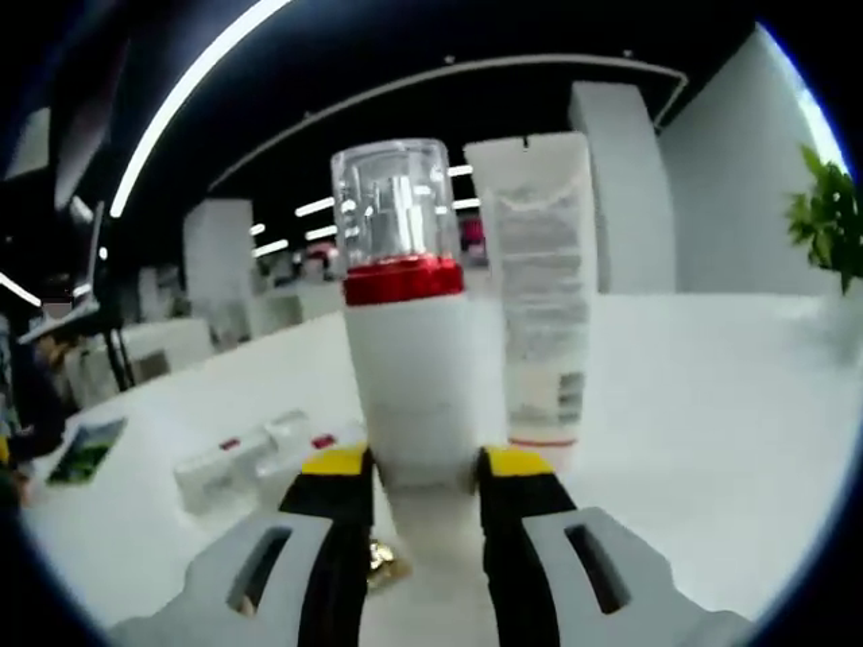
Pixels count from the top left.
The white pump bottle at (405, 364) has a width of 3.7 cm.
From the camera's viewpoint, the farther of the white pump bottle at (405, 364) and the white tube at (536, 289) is the white tube.
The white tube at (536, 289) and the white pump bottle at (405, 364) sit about 7.1 cm from each other.
